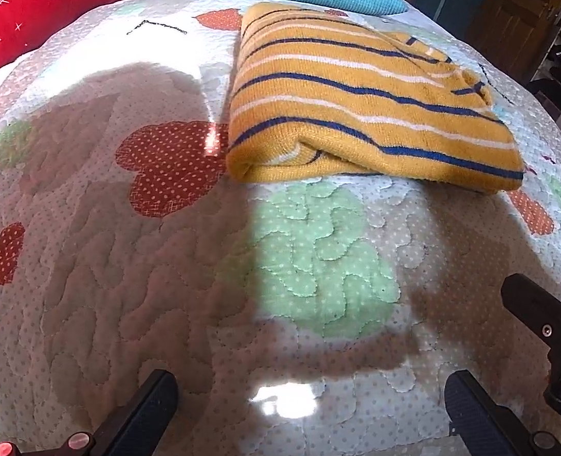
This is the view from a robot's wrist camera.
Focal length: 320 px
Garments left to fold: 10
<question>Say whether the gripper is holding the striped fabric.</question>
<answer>No, it isn't.</answer>
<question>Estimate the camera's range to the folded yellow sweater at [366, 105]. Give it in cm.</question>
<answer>17.4 centimeters</answer>
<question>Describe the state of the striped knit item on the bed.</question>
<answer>It is folded and lying flat on the bed.</answer>
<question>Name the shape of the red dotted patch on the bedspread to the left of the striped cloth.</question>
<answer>Like a heart</answer>
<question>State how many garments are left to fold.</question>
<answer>10 garments</answer>
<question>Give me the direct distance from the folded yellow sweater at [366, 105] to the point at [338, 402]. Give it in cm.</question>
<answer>16.1 centimeters</answer>
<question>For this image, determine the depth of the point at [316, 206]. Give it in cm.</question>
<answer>17.7 centimeters</answer>
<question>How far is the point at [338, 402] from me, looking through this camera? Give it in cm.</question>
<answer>11.5 centimeters</answer>
